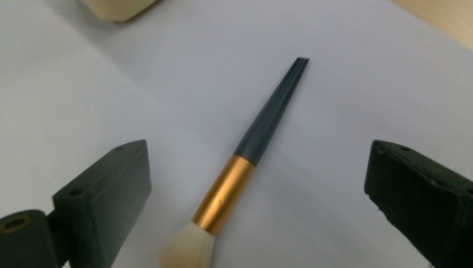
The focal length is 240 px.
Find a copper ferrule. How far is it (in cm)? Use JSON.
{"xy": [221, 199], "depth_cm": 13.7}
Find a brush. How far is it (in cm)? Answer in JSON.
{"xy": [186, 254], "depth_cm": 12.0}
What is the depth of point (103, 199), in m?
0.064
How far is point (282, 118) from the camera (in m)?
0.173
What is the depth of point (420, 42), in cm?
19.5
